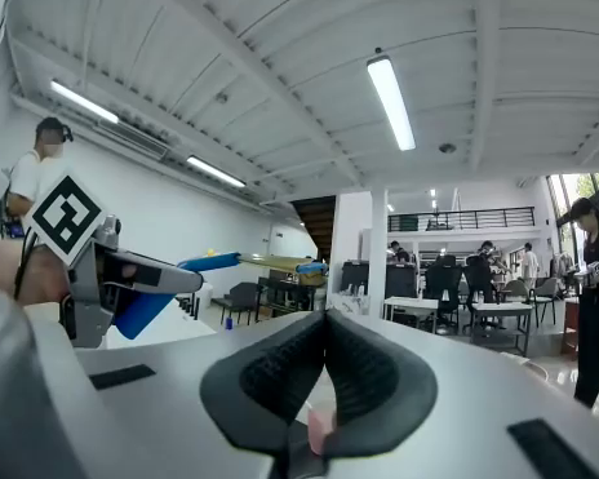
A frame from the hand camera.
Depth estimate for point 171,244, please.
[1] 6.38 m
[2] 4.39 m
[2]
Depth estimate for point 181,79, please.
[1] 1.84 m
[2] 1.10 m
[1]
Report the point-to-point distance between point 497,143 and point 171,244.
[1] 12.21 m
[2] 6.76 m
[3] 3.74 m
[2]
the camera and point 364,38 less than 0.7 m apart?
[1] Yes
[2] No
[2]
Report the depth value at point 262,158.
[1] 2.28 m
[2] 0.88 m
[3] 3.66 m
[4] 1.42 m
[3]
